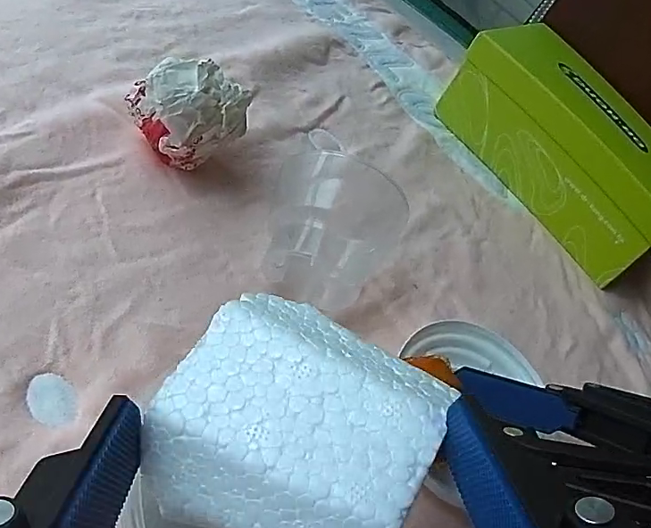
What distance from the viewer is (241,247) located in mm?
257

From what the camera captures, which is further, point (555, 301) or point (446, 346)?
point (555, 301)

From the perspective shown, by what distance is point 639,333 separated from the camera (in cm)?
39.8

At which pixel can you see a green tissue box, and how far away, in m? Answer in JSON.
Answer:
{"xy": [569, 149], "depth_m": 0.379}

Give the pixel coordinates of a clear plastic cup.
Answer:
(337,218)

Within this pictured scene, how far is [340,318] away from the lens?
0.256m

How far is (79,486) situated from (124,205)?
17.9cm

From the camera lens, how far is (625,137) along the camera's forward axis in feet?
1.271

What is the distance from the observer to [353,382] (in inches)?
4.91

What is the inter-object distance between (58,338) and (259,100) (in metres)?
0.210

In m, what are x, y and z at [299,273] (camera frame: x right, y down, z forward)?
(-0.012, 0.004, 0.259)

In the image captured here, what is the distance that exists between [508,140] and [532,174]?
33mm

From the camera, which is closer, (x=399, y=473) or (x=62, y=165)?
(x=399, y=473)

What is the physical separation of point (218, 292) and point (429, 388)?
127 millimetres

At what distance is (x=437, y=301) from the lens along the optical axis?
0.981ft

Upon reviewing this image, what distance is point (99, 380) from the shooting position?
0.184 metres

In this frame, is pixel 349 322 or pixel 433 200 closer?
pixel 349 322

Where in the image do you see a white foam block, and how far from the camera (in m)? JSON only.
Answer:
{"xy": [291, 443], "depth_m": 0.115}

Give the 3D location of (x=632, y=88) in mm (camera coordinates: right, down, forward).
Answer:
(302, -169, 457)

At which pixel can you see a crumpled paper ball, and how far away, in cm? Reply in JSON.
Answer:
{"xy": [194, 108], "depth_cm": 23.1}

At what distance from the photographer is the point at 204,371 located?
0.121 m
